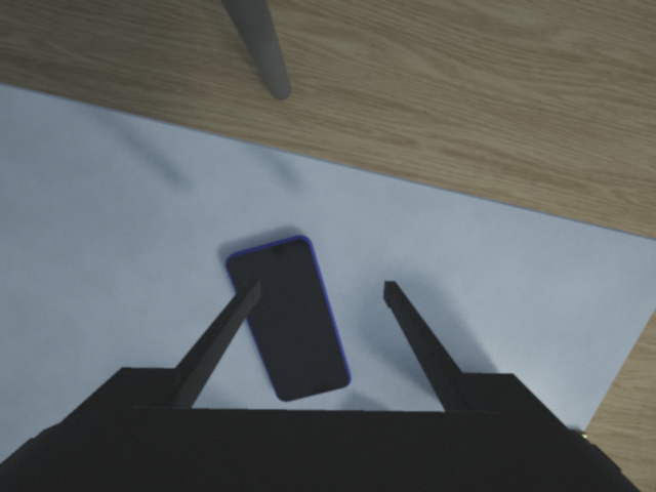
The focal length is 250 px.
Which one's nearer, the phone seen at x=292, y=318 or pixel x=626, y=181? phone seen at x=292, y=318
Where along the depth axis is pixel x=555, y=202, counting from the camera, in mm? 1156
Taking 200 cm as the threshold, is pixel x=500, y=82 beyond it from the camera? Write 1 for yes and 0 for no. 0
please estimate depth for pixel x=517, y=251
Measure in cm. 21.9
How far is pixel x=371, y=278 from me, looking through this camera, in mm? 220
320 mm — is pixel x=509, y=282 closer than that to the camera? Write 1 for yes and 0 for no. 1
